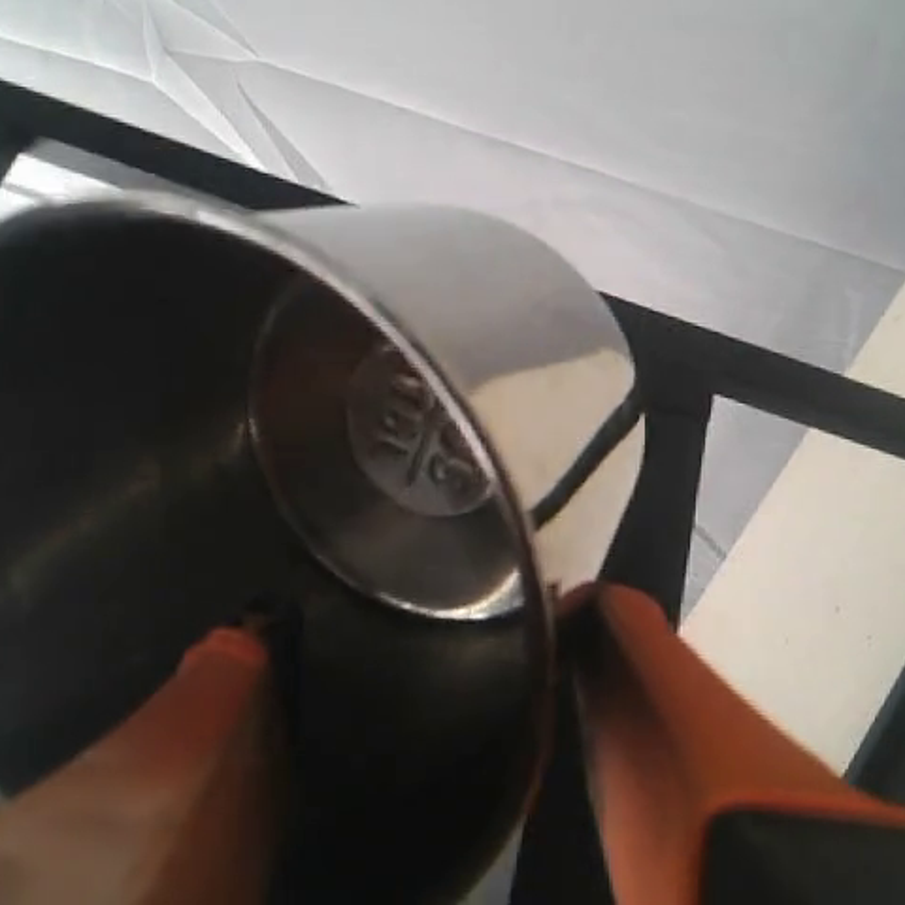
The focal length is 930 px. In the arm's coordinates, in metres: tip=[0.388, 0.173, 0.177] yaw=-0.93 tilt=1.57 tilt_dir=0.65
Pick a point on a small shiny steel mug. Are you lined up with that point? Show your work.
Small shiny steel mug: at (212, 511)
Spot straight below the gripper: right of the picture
Offset right in the picture: about -0.013 m
Offset up in the picture: about 0.042 m
Picture right, in the arm's axes = (cos(yaw), sin(yaw)) = (cos(-0.93), sin(-0.93)) = (0.598, -0.802)
Picture up, in the arm's axes = (-sin(yaw), cos(yaw)) = (0.802, 0.598)
Move = offset right * picture right + offset up * picture up = -0.013 * (0.598, -0.802) + 0.042 * (0.802, 0.598) = (0.026, 0.036) m
New position = tip + move = (0.388, 0.173) + (0.026, 0.036) = (0.414, 0.209) m
Distance to move = sqrt(0.026^2 + 0.036^2) = 0.044 m
Lined up (within 0.02 m)? 0.044 >= 0.02, so no
